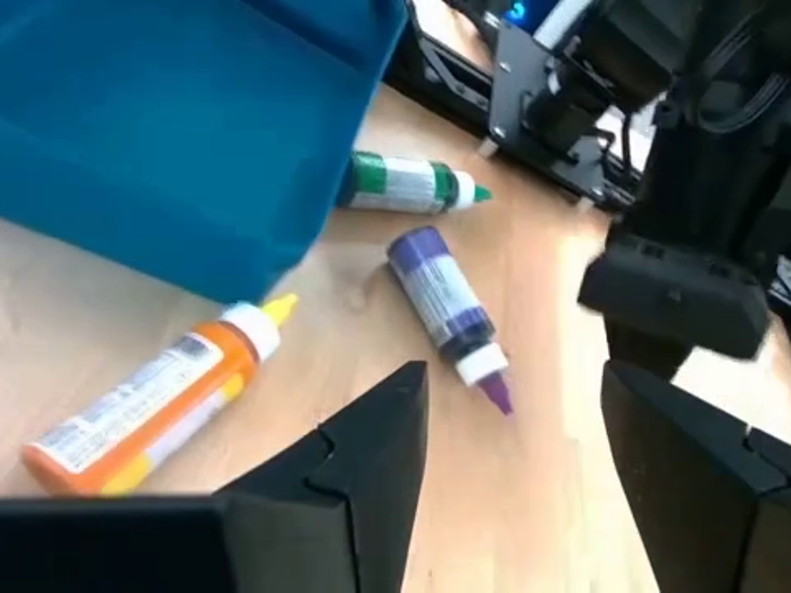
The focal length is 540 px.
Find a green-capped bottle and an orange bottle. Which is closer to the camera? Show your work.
Green-capped bottle: at (409, 182), depth ~ 34.1 cm
Orange bottle: at (142, 401), depth ~ 19.3 cm
Comparison: 19.3 < 34.1
Closer to the camera: orange bottle
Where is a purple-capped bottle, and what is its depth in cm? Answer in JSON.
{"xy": [447, 313], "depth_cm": 30.8}
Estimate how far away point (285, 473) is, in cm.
6.1
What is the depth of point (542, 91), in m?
0.461
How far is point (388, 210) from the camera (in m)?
0.349
